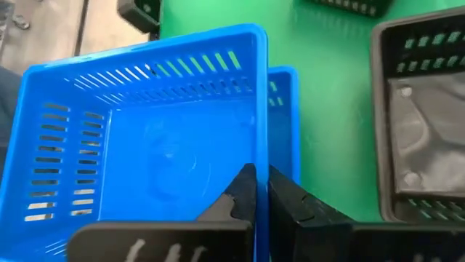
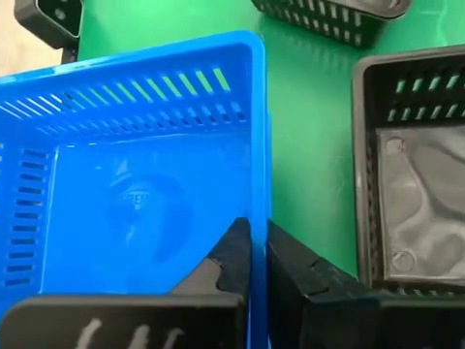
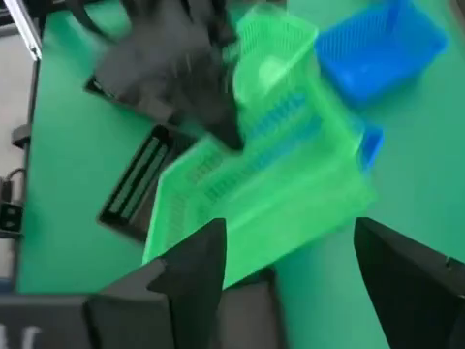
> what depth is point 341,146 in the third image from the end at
18.7 centimetres
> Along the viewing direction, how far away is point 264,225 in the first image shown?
8.5 centimetres
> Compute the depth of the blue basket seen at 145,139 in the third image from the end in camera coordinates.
18.5 centimetres
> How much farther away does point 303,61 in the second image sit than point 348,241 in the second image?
3.3 centimetres
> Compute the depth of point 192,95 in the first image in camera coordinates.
17.0 centimetres
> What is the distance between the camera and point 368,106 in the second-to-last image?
15.3 centimetres
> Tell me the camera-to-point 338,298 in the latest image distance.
37.0 centimetres
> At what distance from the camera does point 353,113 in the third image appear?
45.0 centimetres
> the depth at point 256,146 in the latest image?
28.3 centimetres
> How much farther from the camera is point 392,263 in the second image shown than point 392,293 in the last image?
8.8 centimetres
